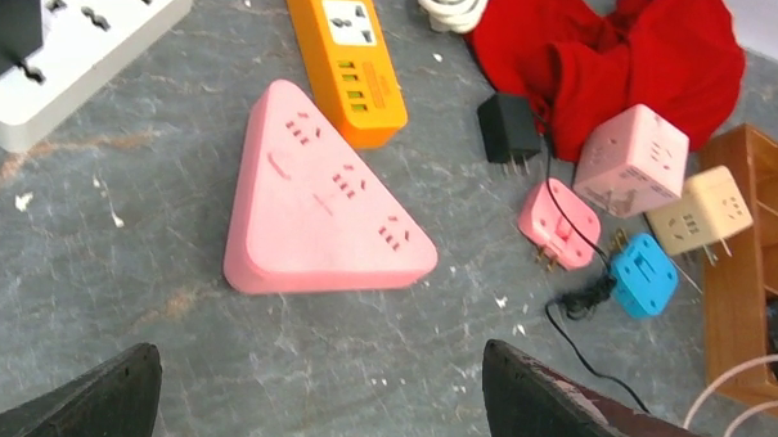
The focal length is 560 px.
Using only one horizontal arrow key, which one, left or right, walks a crosshair from the white power strip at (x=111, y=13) onto the pink adapter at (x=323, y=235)?
right
In the camera's view, shifting the gripper which way, right or left, would widen the sideways gap to the white power strip?
right
After rotating the image 180 degrees, would the white power strip be shown lower than the pink adapter?
yes
